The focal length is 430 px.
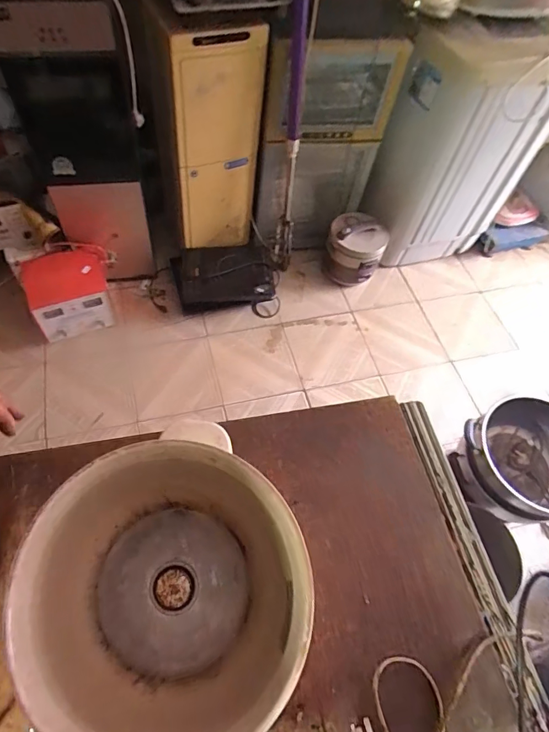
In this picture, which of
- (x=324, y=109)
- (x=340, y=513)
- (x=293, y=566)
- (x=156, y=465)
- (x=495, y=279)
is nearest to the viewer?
(x=293, y=566)

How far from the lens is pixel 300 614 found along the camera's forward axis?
350 millimetres

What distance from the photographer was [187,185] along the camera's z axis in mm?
1317

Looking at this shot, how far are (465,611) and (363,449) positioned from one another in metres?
0.217

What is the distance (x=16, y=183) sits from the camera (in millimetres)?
1355

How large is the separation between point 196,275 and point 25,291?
59.8 centimetres

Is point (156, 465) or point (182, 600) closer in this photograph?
point (182, 600)

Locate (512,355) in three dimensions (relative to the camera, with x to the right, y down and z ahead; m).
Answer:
(0.873, -0.040, 1.677)

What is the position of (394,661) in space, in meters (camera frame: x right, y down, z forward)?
(0.131, 0.329, 0.492)

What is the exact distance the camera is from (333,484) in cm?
58.8

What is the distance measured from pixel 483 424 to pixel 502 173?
0.846m

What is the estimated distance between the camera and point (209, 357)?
1518mm

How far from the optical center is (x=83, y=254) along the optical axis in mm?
1371

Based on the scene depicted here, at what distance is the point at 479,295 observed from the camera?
179.3 centimetres

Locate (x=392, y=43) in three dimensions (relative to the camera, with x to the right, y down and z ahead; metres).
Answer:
(0.291, -0.811, 1.118)

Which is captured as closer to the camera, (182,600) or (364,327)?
(182,600)

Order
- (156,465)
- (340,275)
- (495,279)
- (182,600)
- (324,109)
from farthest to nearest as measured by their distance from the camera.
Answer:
1. (495,279)
2. (340,275)
3. (324,109)
4. (156,465)
5. (182,600)

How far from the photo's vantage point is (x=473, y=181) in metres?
1.473

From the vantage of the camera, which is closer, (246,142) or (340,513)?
(340,513)

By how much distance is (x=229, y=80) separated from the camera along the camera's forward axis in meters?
1.055

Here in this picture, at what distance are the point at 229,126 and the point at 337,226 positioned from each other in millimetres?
517

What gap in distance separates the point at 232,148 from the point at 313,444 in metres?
0.998

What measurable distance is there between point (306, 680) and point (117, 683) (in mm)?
205
